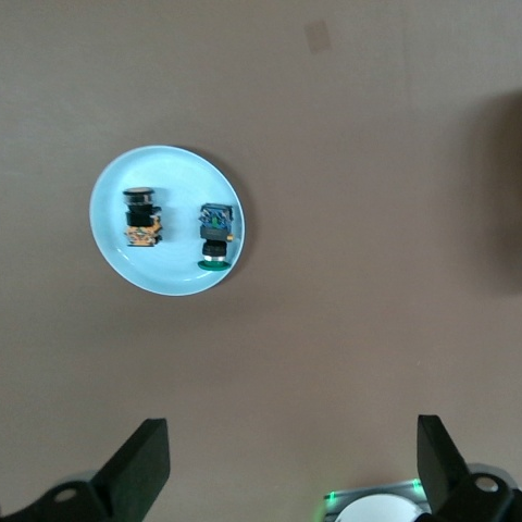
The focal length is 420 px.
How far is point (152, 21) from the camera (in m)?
0.452
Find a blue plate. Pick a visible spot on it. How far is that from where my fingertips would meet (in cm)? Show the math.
Where the fingertips would meet: pixel (295, 424), depth ~ 16.4 cm
Blue plate: pixel (184, 179), depth ~ 50.5 cm
Forward = object depth - fingertip depth = 50.5 - 16.4 = 34.1 cm
Right of the fingertips ~ -15.5 cm
Down from the fingertips ~ -16.5 cm
Distance = sqrt(forward**2 + right**2 + down**2) = sqrt(34.1**2 + (-15.5)**2 + (-16.5)**2) = 40.9 cm
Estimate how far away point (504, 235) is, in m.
0.533
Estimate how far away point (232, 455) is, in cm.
64.1
